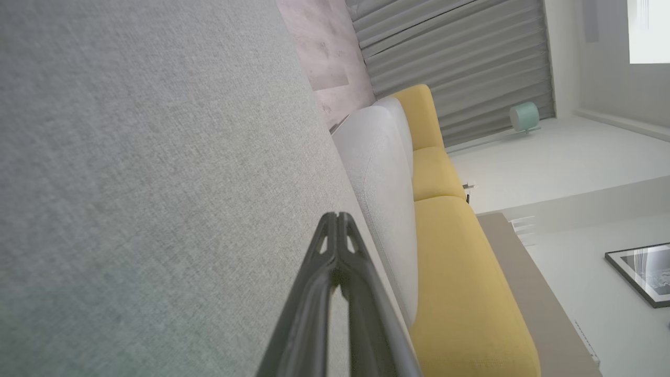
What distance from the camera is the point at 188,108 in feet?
0.476

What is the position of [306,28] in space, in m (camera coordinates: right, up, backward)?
(-0.169, 1.039, -1.533)

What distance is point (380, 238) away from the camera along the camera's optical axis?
66.1 cm

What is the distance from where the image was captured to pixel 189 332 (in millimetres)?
118

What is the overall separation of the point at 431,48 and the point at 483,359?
339.7 cm

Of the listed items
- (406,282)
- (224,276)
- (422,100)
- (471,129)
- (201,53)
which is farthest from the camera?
(471,129)

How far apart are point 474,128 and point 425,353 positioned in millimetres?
3367

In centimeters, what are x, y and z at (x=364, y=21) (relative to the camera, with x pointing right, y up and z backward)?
(37.2, 220.5, -311.4)

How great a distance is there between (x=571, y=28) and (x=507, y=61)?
2.212ft

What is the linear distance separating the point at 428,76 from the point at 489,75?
2.365 feet

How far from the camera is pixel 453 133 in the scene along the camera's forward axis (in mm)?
3477

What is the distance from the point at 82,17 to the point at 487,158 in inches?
126.26

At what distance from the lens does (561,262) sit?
1.561 meters

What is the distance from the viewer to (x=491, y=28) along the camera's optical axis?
2.869 metres

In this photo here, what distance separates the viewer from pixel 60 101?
9.3cm

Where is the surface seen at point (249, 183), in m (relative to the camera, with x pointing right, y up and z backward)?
(-0.058, 0.011, -0.175)

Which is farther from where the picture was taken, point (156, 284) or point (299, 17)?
point (299, 17)

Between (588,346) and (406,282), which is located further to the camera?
(588,346)

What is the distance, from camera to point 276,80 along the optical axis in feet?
0.823

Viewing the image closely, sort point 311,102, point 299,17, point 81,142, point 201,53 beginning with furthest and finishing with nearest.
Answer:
point 299,17 → point 311,102 → point 201,53 → point 81,142

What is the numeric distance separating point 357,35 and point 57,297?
3788 millimetres

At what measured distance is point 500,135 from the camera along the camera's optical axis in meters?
3.238

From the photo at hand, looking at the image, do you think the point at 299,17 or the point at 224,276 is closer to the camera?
the point at 224,276
